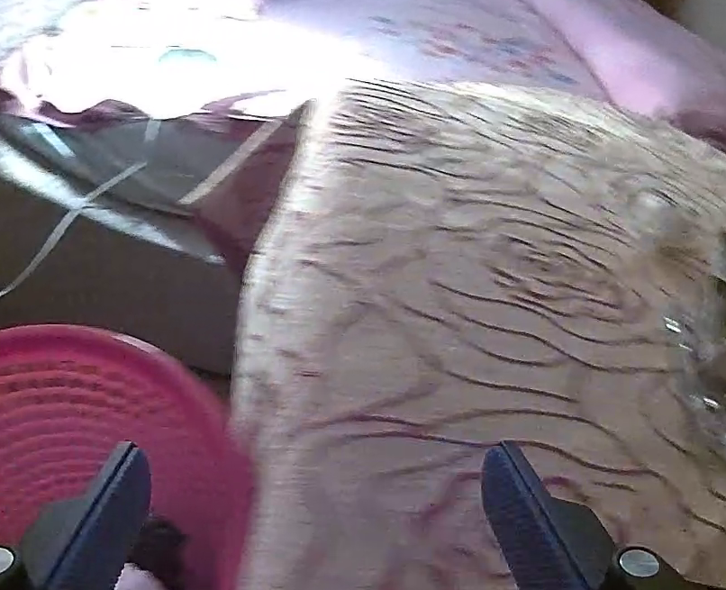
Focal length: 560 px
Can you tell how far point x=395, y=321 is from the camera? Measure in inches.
8.2 inches
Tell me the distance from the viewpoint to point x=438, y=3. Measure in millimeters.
1384 millimeters
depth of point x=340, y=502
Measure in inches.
5.9 inches
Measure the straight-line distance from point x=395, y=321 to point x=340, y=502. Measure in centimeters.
7.8 centimeters
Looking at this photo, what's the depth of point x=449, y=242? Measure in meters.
0.251 meters
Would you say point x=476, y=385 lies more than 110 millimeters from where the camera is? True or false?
True
